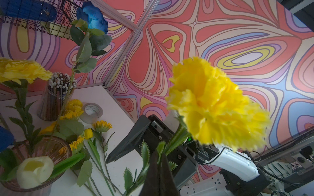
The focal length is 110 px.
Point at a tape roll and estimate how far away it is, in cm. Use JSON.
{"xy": [92, 111], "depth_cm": 61.0}
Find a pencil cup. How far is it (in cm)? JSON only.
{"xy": [56, 95], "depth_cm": 39.8}
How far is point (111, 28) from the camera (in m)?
0.577
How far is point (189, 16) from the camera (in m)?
0.602
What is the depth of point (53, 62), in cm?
48.7
